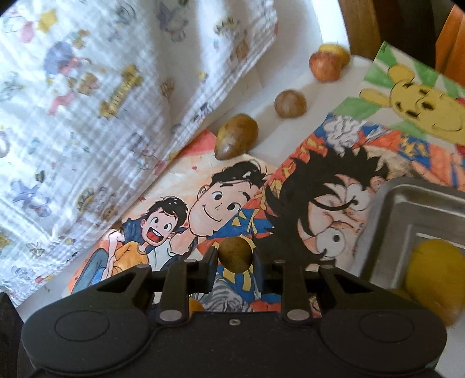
**Question:** For the small brown-green fruit at (234, 253) and the round brown fruit at (290, 104), whose distance to the camera is larger? Reply in plain English.
**Answer:** That would be the round brown fruit.

**Question:** For the red apple at (325, 66) and the white printed cloth at (102, 102), whose distance to the camera is larger? Reply in plain English.
**Answer:** That would be the red apple.

**Question:** For the metal tray at (407, 221) and the pear-like brown fruit at (237, 137), whose distance to the camera is larger? Reply in plain English.
**Answer:** That would be the pear-like brown fruit.

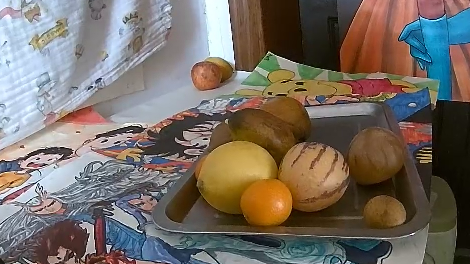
**Question:** For the metal tray at (403, 227) and the lemon at (236, 175), whose distance to the camera is larger? Reply in plain English.
**Answer:** That would be the lemon.

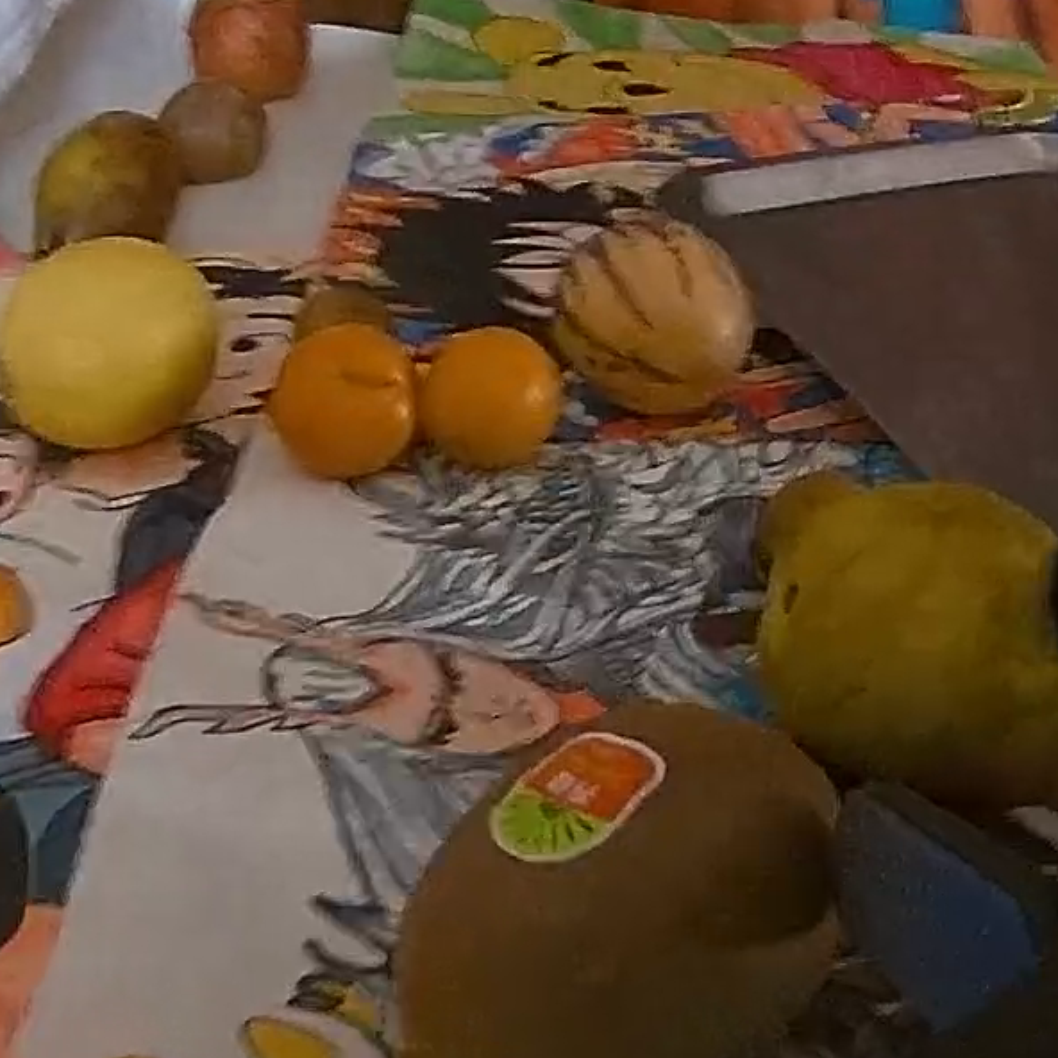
**Question:** For the metal tray at (1008, 288) and the striped melon at (653, 313), whose distance to the camera is larger? Reply in plain English.
**Answer:** That would be the metal tray.

